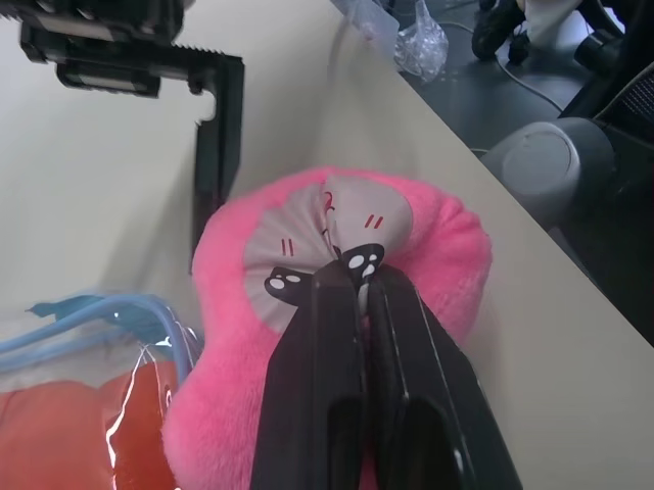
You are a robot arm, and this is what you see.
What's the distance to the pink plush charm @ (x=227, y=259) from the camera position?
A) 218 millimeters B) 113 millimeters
B)
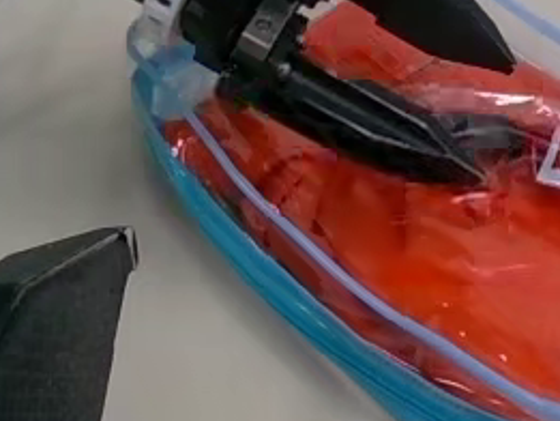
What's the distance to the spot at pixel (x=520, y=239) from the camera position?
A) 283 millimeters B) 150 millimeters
A)
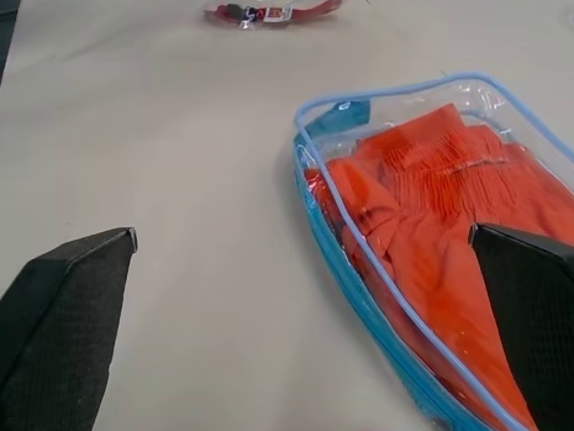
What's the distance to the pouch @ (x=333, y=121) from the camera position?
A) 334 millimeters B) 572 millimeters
A)
